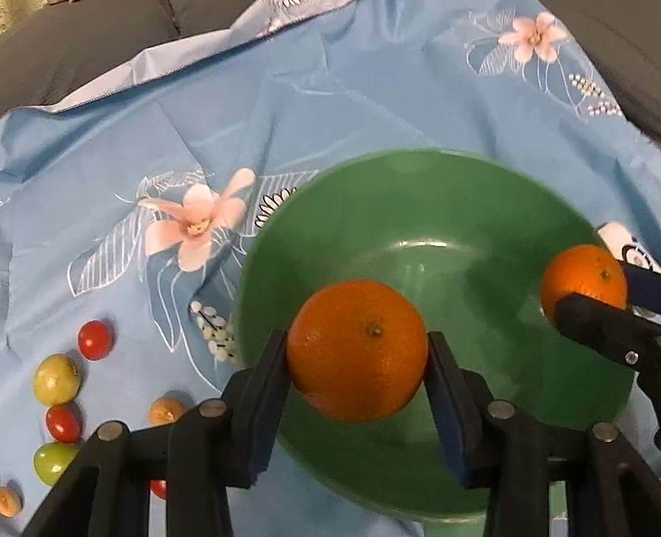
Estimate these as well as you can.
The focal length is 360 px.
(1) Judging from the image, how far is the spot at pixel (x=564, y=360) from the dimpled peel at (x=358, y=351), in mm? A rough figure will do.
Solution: Roughly 166 mm.
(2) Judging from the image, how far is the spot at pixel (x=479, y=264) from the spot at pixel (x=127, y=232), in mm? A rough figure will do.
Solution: Roughly 270 mm.
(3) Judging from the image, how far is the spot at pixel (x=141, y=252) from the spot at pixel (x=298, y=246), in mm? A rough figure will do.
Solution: Roughly 136 mm.
